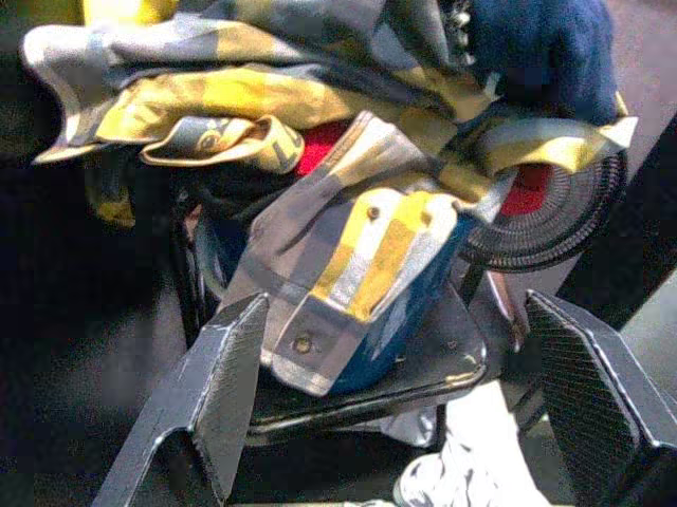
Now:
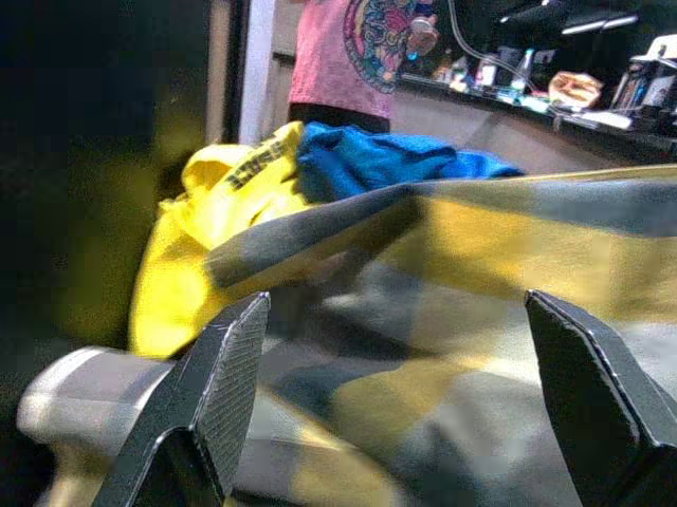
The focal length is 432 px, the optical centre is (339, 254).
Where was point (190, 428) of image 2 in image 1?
on the gripper
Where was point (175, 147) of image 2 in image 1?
out of view
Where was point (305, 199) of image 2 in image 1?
out of view
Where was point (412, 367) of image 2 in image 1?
out of view
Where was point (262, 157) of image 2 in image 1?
out of view
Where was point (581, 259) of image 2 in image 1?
out of view
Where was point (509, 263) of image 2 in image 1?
out of view
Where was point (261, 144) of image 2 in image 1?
out of view
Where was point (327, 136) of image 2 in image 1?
out of view
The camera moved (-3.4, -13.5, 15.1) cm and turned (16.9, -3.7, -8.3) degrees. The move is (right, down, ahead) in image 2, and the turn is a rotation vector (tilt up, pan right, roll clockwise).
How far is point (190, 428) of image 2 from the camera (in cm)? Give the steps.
Same point in image 1: it moves with the camera, so can't triangulate
Depth ≈ 6.5 cm
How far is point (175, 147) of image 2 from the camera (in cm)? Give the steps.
Same point in image 1: out of view, so can't triangulate
Depth ≈ 33.0 cm
